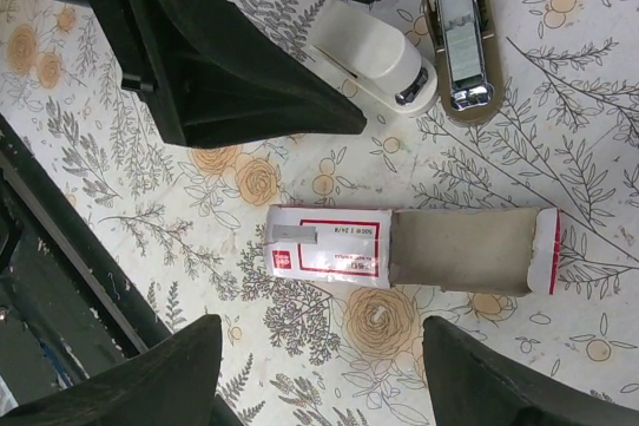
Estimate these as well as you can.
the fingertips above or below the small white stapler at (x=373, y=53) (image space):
below
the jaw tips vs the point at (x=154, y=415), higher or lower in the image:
higher
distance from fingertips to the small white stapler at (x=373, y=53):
11.6 cm
